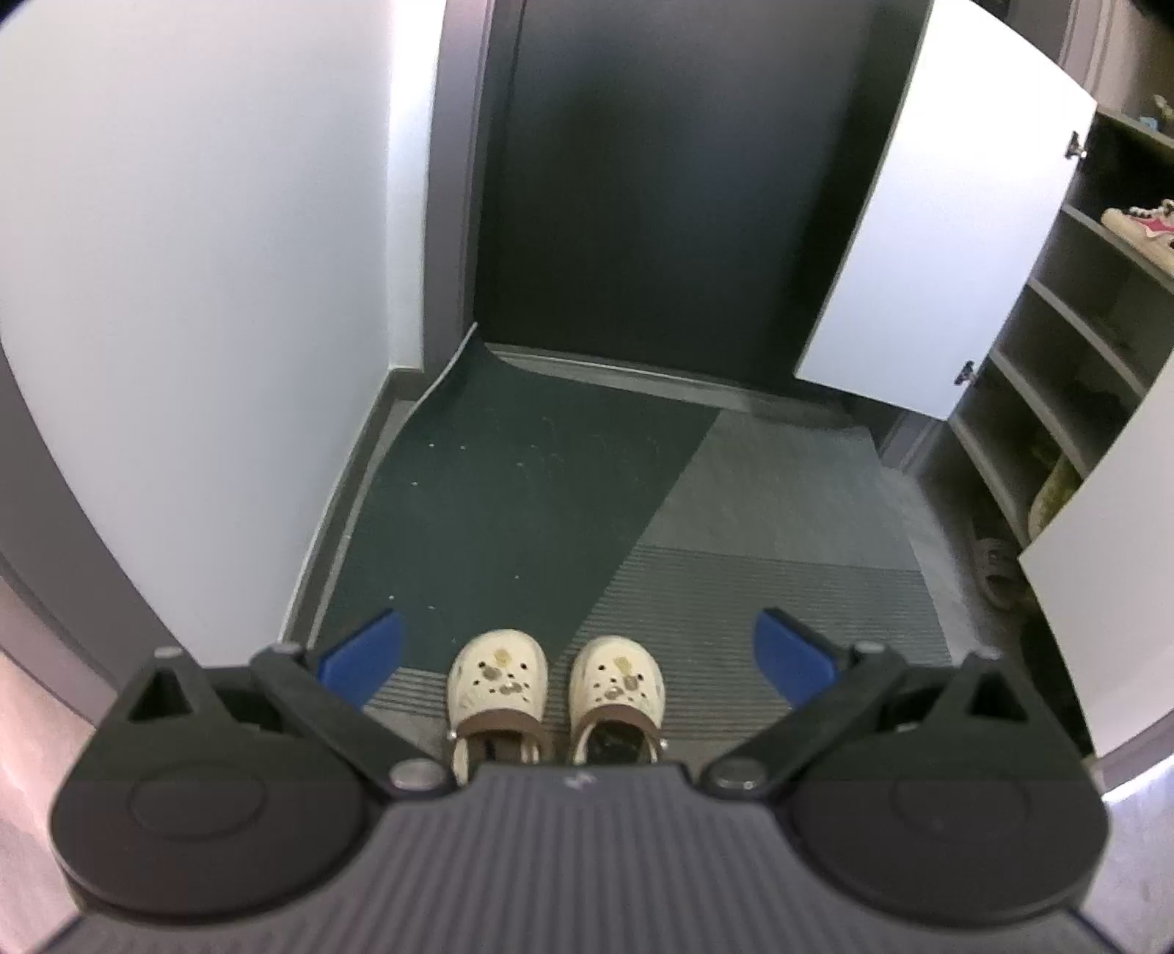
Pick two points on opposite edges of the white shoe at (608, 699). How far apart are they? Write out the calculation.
True span ≈ 10.9 cm
Edge pixels: (568, 700), (665, 699)
Span in pixels = √((665 − 568)² + (700 − 699)²) = 97 px
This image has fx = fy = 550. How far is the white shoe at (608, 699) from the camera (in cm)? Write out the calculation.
Depth = focal length × true span ÷ span in pixels = 550 × 10.9 ÷ 97 = 61.8 cm
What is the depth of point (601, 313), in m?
1.026
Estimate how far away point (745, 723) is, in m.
0.630
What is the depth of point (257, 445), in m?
0.460
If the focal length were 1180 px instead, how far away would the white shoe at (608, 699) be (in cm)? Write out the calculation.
Depth = focal length × true span ÷ span in pixels = 1180 × 10.9 ÷ 97 = 132.6 cm
